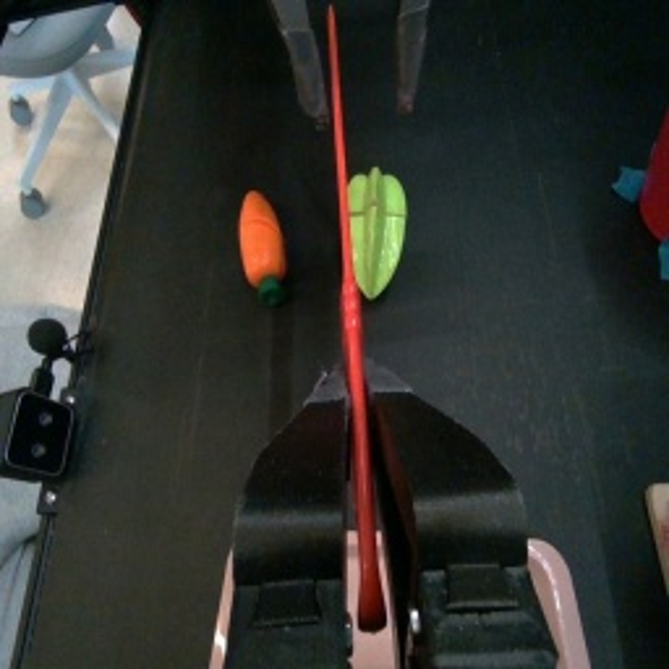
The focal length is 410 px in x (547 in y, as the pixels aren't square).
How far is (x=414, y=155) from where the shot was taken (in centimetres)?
38.1

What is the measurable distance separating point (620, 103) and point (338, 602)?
43.6 centimetres

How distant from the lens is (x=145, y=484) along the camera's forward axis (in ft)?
1.026

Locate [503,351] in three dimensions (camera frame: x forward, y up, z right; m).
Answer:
(0.307, -0.011, 0.125)

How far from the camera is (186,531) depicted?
29.7cm

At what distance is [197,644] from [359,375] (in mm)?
233

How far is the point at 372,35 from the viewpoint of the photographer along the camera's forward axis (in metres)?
0.447

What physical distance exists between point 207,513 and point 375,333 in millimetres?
162

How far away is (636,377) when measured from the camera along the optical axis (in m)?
0.286

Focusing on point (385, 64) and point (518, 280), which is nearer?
point (518, 280)

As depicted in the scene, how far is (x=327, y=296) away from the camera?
0.344 metres

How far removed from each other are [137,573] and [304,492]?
0.914ft

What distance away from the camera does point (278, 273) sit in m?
0.334

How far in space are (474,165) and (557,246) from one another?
9.0 cm

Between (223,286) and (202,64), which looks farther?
(202,64)

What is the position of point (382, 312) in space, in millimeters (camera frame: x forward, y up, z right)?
(332, 12, 38)

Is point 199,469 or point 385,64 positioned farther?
point 385,64

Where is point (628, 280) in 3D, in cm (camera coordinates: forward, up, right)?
(31.0, 2.9, 22.3)

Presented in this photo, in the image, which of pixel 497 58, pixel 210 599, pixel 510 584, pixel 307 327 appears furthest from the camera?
pixel 497 58

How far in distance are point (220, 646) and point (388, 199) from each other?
0.263 meters

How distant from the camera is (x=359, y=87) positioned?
42.2 centimetres

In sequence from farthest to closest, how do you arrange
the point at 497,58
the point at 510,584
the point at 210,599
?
the point at 497,58
the point at 210,599
the point at 510,584

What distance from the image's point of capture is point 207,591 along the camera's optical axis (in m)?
0.281
